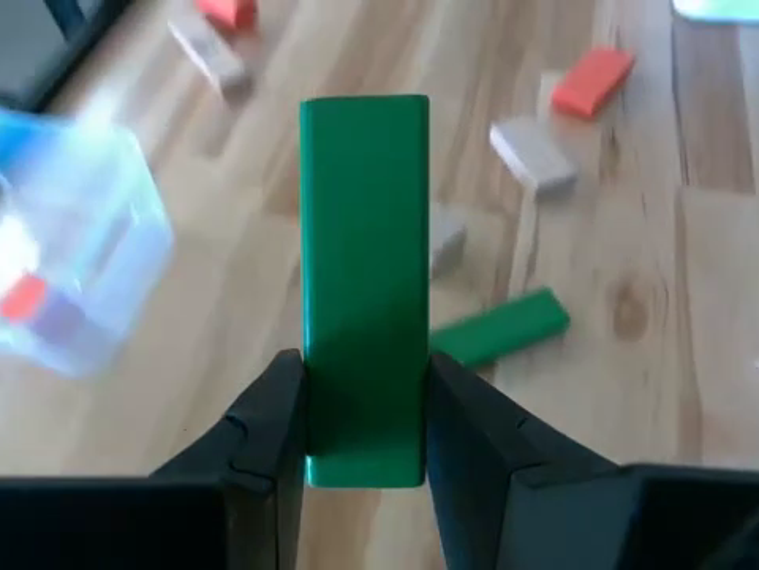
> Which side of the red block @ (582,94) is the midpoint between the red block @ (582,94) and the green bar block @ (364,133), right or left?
left
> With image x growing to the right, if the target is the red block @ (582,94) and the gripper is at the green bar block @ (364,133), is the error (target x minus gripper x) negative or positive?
positive
